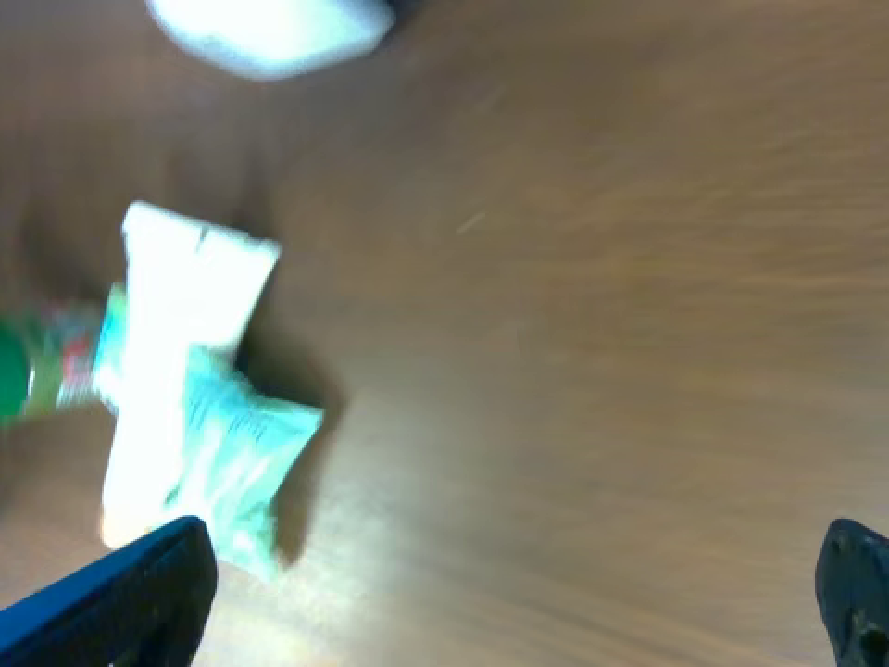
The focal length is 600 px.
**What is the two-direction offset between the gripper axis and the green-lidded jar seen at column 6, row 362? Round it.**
Left by 0.30 metres and down by 0.09 metres

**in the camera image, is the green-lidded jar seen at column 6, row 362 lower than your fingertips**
No

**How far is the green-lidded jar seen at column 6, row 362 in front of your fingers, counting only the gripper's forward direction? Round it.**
0.24 metres

